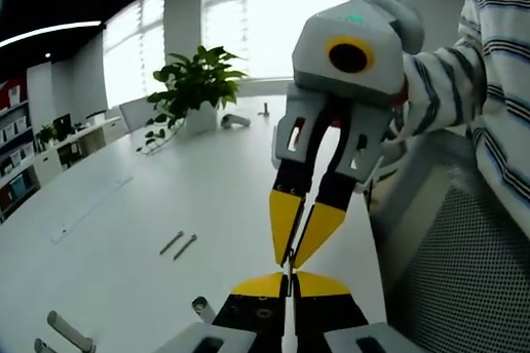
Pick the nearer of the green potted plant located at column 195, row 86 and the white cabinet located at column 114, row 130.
green potted plant
